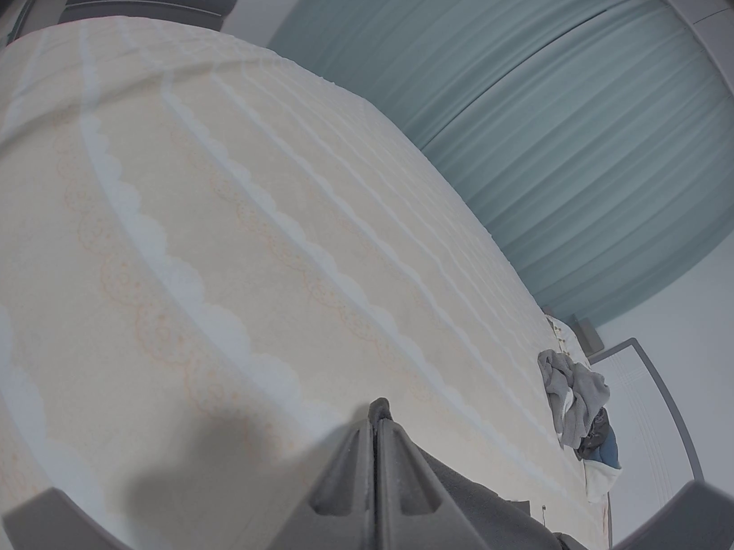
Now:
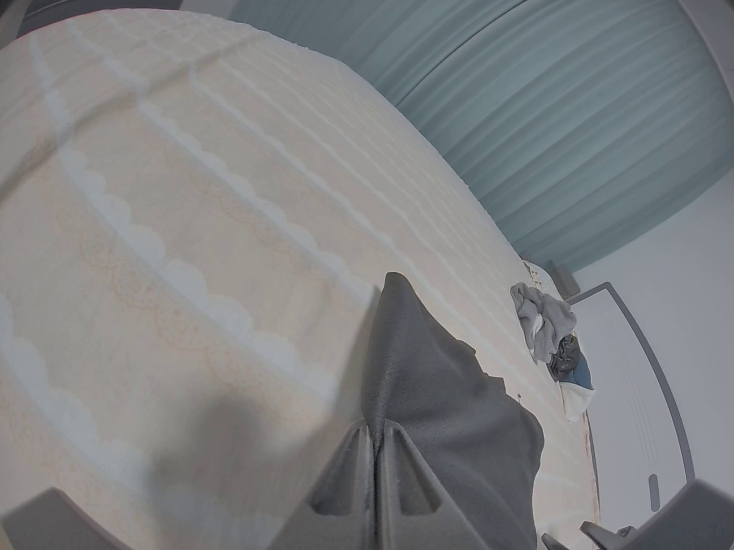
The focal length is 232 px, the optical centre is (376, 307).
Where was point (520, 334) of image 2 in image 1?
[549, 417]
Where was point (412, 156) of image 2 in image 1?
[433, 201]
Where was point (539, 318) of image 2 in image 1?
[569, 393]
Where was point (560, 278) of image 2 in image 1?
[584, 334]
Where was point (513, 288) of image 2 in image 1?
[541, 356]
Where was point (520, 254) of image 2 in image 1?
[543, 308]
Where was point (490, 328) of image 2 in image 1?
[518, 423]
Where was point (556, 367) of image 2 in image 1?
[583, 445]
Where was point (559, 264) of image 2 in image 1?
[582, 319]
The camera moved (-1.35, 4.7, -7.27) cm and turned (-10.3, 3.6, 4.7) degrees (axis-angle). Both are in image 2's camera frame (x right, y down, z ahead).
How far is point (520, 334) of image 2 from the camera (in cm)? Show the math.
In image 1: (549, 417)
Lens distortion: too large to triangulate
Depth ~ 44.4 cm
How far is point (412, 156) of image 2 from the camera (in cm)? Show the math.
In image 1: (433, 201)
Lens distortion: too large to triangulate
Depth ~ 49.3 cm
